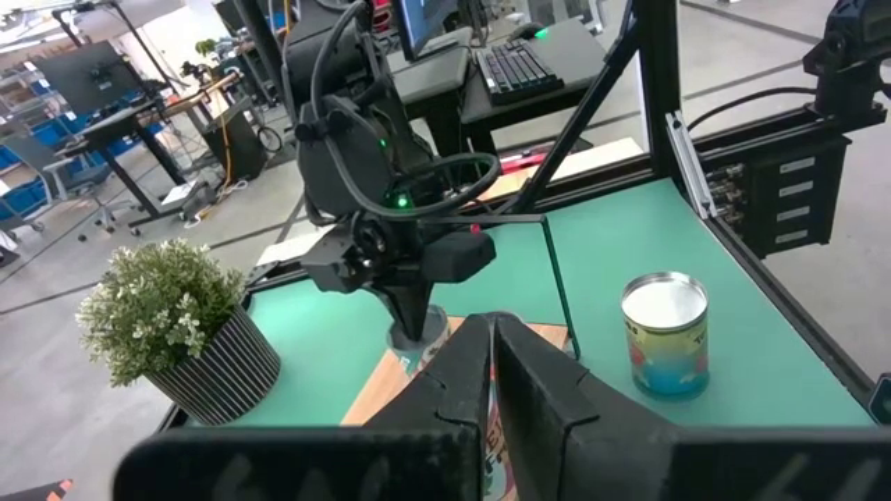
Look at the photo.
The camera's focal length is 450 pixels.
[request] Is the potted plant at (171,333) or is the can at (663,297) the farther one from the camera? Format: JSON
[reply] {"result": "potted plant"}
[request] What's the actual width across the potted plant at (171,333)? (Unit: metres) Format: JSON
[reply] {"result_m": 0.163}
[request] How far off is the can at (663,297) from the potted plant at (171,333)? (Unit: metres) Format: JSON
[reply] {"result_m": 0.491}
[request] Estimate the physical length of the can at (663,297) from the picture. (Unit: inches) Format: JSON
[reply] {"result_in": 4.4}
